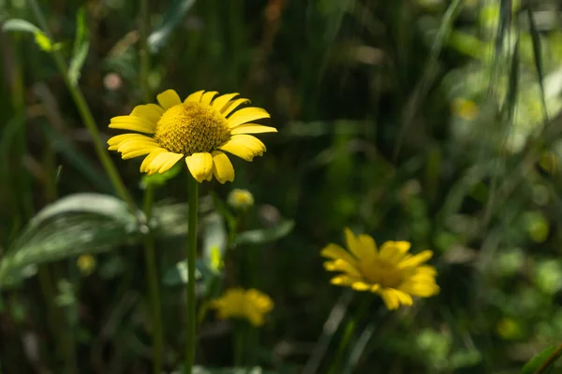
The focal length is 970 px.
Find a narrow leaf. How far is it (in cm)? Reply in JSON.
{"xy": [538, 60], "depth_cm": 25.6}
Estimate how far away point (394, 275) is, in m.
0.264
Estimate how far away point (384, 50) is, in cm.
40.7
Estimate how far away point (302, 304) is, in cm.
39.1
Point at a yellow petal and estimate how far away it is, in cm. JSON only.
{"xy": [252, 129], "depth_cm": 23.2}
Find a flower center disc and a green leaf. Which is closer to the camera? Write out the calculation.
Flower center disc: pixel (191, 129), depth ≈ 23.0 cm
Green leaf: pixel (80, 47), depth ≈ 28.6 cm
Comparison: 23.0 < 28.6
Answer: flower center disc
